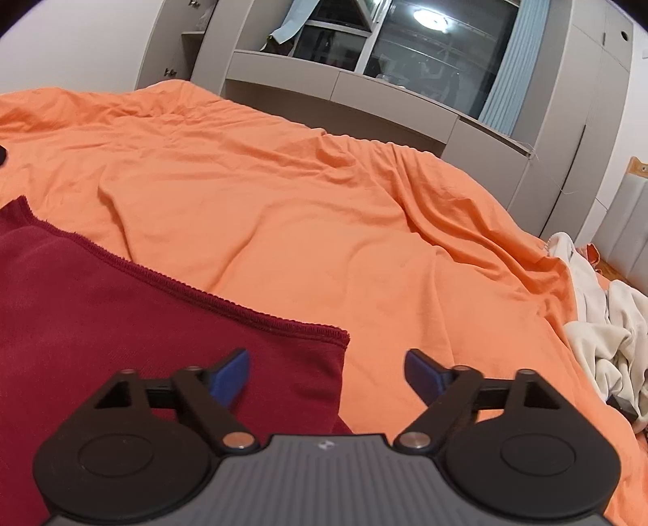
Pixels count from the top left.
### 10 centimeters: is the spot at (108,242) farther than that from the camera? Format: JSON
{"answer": true}

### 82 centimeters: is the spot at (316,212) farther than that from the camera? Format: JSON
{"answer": false}

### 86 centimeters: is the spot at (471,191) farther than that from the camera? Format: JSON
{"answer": false}

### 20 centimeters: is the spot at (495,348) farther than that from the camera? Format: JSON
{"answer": true}

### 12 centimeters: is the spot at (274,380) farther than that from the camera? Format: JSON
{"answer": true}

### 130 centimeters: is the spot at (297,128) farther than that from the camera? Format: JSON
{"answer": false}

